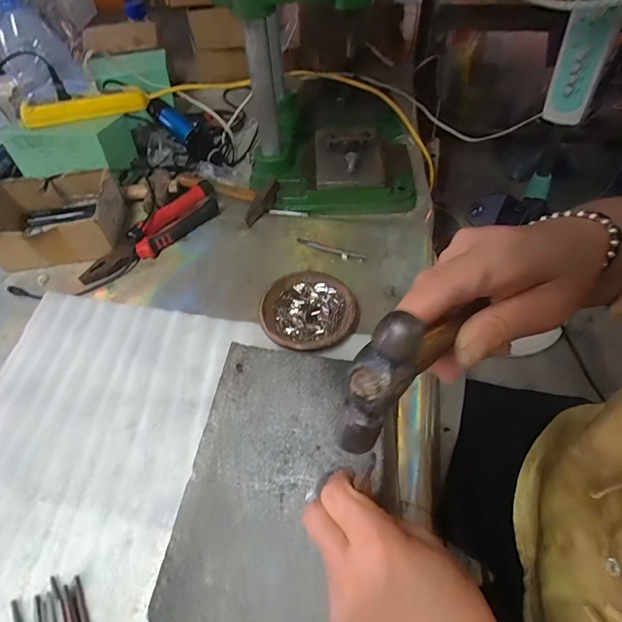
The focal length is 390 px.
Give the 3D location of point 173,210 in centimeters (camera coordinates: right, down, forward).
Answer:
(-20.2, -14.7, 57.9)

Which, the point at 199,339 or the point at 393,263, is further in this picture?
the point at 393,263

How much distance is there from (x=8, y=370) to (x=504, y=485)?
2.466 ft

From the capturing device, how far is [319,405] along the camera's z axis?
0.345 metres

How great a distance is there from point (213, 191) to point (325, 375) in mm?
386

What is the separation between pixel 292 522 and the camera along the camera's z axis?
0.290 m

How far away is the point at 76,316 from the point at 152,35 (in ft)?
2.238

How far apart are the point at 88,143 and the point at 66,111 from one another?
63 millimetres

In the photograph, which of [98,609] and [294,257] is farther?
[294,257]

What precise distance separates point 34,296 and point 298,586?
1.586 ft

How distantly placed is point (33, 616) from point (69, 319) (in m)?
0.290

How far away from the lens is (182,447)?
37.9cm

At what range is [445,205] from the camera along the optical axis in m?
1.486

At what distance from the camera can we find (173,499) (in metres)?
0.353

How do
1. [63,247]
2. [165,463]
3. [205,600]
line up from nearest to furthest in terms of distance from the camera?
[205,600] → [165,463] → [63,247]

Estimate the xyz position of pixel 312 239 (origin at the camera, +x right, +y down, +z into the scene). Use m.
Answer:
(0.002, -0.100, 0.555)

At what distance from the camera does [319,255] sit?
0.537 meters

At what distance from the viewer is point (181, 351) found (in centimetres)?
44.9

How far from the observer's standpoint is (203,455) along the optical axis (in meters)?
0.321

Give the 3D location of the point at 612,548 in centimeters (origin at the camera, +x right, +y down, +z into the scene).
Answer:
(22.1, 17.4, 28.8)

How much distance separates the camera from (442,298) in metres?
0.174

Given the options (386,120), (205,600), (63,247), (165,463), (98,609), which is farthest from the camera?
(386,120)

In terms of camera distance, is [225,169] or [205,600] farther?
[225,169]
